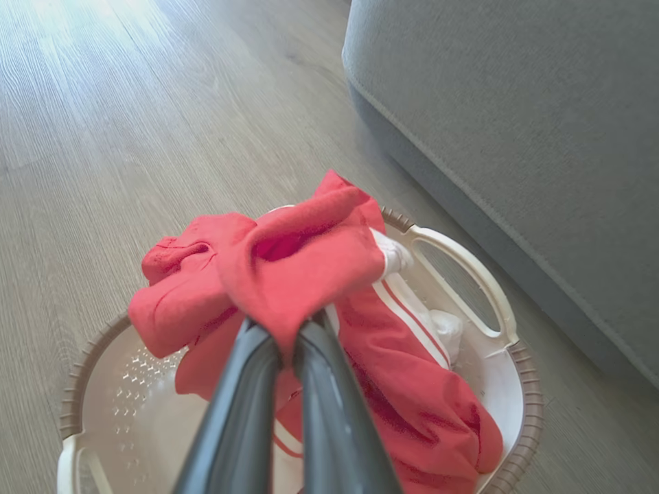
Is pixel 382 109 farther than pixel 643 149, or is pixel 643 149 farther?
pixel 382 109

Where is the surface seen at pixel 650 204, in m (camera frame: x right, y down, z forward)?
(0.227, -0.030, 0.249)

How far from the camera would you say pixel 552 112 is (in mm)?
270

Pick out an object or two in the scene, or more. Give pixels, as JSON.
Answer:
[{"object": "white perforated plastic basket", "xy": [502, 322]}]

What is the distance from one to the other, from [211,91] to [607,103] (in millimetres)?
529

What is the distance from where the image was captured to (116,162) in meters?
0.460

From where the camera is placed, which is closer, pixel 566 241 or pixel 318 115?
pixel 566 241

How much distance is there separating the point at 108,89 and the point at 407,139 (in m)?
0.502

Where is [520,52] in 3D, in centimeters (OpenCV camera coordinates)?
(14.9, -15.2, 26.7)

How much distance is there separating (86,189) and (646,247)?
0.608 m

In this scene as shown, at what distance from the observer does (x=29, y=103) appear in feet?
1.598

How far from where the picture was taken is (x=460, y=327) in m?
0.293

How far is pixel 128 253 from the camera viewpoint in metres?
0.404

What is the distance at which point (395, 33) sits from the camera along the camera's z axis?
0.341 metres

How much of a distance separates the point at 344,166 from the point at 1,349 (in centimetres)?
49.1

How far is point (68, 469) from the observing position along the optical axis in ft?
0.586

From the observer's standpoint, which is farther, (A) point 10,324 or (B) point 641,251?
(A) point 10,324

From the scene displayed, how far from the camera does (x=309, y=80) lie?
59.4 centimetres
